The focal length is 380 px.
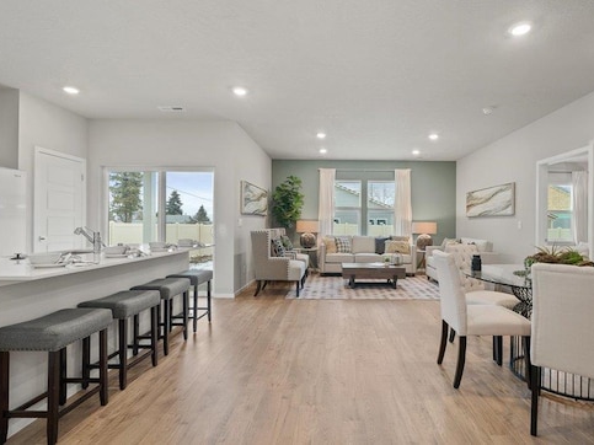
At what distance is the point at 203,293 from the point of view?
239 inches

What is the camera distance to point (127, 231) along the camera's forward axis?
6.19 metres

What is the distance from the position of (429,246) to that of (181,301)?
217 inches

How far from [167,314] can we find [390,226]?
22.3 feet

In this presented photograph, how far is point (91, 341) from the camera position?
9.21 ft

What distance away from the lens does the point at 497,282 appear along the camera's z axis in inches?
98.6

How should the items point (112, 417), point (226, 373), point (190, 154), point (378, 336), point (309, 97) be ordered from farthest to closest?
1. point (190, 154)
2. point (309, 97)
3. point (378, 336)
4. point (226, 373)
5. point (112, 417)

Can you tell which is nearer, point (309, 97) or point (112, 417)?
point (112, 417)

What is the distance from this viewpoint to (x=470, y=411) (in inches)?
87.1

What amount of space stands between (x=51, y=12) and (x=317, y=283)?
215 inches

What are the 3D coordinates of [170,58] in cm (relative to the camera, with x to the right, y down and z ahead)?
(-118, -155, 370)

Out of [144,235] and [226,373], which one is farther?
[144,235]

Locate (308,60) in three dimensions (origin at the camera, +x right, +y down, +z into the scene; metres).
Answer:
(0.12, -1.54, 3.59)

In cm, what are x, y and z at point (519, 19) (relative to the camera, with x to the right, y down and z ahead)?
(168, -153, 266)

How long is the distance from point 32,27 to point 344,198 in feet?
23.1

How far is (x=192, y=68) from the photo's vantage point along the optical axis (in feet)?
12.8

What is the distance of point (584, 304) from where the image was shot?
179 centimetres

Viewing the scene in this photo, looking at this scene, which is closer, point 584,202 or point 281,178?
point 584,202

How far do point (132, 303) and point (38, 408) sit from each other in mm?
743

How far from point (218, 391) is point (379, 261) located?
5.48 metres

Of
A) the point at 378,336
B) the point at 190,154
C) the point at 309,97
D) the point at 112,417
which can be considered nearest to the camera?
the point at 112,417

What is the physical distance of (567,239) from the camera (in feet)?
23.4

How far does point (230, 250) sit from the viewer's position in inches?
231
